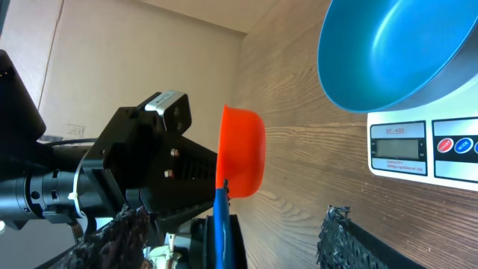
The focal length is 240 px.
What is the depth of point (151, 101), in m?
0.204
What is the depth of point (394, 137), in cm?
27.3
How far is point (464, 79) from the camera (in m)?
0.184
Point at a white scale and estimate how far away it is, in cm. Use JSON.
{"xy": [422, 144], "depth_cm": 24.4}
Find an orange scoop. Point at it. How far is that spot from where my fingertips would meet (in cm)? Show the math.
Where the fingertips would meet: pixel (236, 222), depth ≈ 9.5 cm
Orange scoop: pixel (241, 154), depth ≈ 14.2 cm
Ahead = object depth - fingertip depth = 14.2 - 9.5 = 4.7 cm
Right of the fingertips ≈ 0.3 cm
Down from the fingertips ≈ -2.3 cm
Total distance = sqrt(ahead^2 + right^2 + down^2) = sqrt(4.7^2 + 0.3^2 + (-2.3)^2) = 5.2 cm
